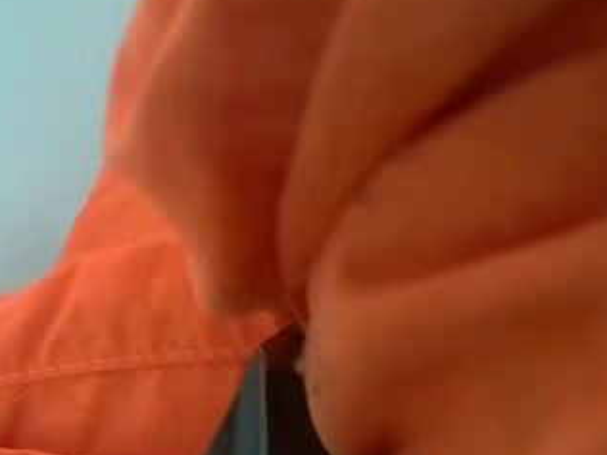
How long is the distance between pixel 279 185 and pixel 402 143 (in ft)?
0.042

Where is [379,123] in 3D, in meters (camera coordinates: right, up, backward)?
(0.007, 0.010, -0.076)

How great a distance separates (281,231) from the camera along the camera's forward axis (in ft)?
0.249

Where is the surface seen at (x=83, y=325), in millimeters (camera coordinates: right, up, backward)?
(-34, -15, -115)

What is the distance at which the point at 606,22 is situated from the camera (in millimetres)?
74

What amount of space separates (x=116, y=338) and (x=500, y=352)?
0.206 ft

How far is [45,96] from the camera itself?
0.199 m

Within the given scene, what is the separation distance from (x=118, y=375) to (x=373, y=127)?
2.32 inches

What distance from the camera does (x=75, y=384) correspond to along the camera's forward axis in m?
0.113

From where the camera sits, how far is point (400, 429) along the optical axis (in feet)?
0.233

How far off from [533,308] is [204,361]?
0.175 ft

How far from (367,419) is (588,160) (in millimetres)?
31

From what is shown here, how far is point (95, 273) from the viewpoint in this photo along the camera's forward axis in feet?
0.389

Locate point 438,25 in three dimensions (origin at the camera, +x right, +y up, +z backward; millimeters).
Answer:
(13, 19, -75)

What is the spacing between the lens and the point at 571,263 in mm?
70

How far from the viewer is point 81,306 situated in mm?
117

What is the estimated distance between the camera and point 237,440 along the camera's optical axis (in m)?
0.075

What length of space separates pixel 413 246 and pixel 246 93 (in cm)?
2.3
